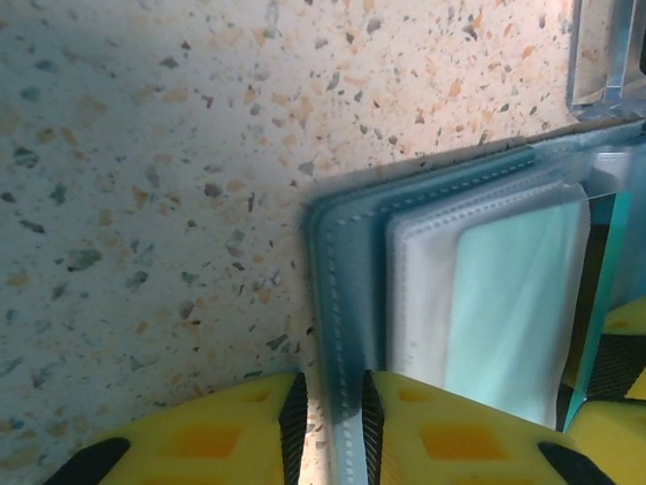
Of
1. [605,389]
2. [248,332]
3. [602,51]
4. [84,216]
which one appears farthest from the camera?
[605,389]

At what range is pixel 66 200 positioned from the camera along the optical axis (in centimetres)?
5.9

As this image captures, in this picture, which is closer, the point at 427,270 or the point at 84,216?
the point at 84,216

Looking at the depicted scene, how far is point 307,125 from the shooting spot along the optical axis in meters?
0.073

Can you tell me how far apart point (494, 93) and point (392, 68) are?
28 millimetres

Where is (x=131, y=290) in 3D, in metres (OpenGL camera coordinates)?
(-0.029, -0.007, -0.068)

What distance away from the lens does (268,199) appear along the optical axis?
0.243ft

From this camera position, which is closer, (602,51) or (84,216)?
(84,216)

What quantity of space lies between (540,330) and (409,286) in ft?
0.169

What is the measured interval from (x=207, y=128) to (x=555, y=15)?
0.260 feet

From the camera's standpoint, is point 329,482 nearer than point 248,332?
No

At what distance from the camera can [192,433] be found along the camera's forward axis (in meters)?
0.069

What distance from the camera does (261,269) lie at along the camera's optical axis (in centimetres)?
7.8

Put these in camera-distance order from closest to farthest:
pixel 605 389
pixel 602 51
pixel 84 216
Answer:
pixel 84 216, pixel 602 51, pixel 605 389

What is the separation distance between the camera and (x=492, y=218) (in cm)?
9.2

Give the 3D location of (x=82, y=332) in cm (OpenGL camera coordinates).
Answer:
(-3.6, -1.3, -6.6)

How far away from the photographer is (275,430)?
6.6 cm

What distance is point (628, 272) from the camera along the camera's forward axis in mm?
140

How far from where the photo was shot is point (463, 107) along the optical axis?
0.089m

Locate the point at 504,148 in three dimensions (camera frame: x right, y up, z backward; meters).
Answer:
(0.041, 0.021, -0.100)

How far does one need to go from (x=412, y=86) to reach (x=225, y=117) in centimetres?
3.6
